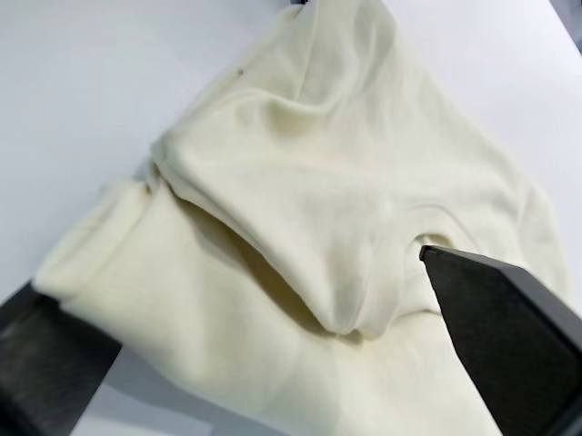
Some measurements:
Comparing how far the spot at <231, 293> and the spot at <197, 84> are from the camera, the nearer is the spot at <231, 293>.
The depth of the spot at <27, 34> is 3.4 in.
The z-distance from the camera to the spot at <14, 180> is 3.1 in.
The spot at <234, 264> and the spot at <167, 117> differ in depth, and the closer of them is the spot at <234, 264>.
The camera sees the spot at <210, 119> at a depth of 3.2 in.
